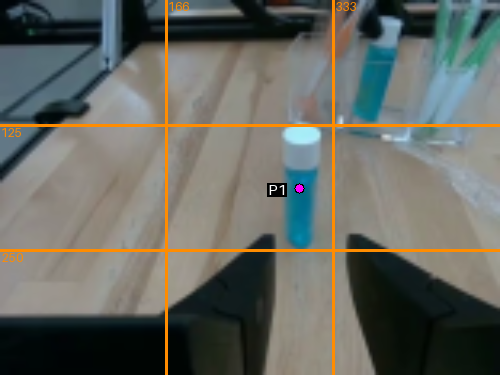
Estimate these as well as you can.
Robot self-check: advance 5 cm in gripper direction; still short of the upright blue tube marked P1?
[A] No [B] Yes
B
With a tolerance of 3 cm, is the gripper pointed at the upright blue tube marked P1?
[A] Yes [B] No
A
